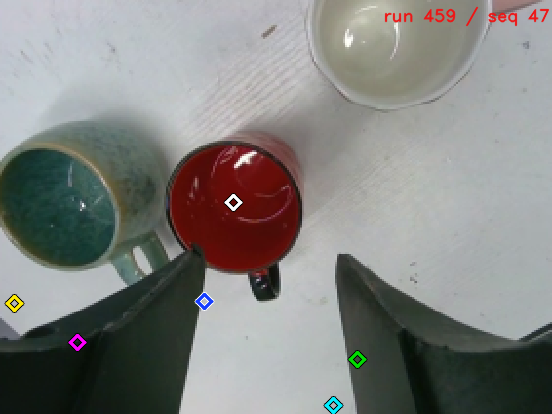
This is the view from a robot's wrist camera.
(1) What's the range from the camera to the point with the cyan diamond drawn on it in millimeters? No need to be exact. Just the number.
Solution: 389
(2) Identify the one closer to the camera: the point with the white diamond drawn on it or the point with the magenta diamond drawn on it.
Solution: point with the magenta diamond drawn on it
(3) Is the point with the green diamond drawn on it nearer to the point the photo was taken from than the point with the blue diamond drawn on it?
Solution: yes
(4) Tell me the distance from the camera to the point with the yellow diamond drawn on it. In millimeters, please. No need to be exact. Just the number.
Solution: 390
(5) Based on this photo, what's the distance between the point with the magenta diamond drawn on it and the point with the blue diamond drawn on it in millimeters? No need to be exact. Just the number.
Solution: 309
